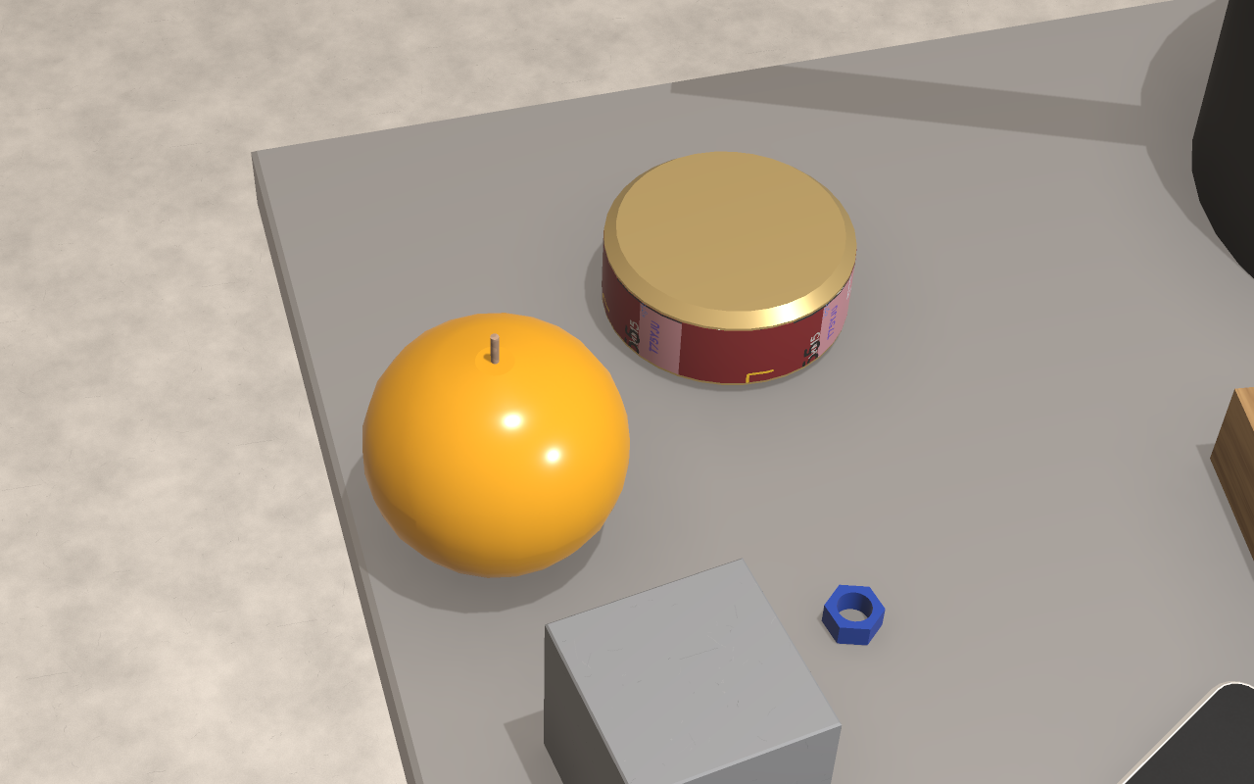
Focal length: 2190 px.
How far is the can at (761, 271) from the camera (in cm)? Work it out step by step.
Real span ≈ 8.3 cm
Opposite edges: (602, 252), (851, 283)
Span in pixels = √((851 − 602)² + (283 − 252)²) = 251 px
Depth = focal length × real span / span in pixels = 2190 × 8.3 / 251 = 72.4 cm
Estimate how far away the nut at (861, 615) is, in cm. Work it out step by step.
Real span ≈ 1.8 cm
Opposite edges: (823, 613), (883, 617)
Span in pixels = √((883 − 823)² + (617 − 613)²) = 60 px
Depth = focal length × real span / span in pixels = 2190 × 1.8 / 60 = 65.7 cm
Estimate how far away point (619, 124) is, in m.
0.817
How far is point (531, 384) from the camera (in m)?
0.631
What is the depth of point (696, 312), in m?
0.707
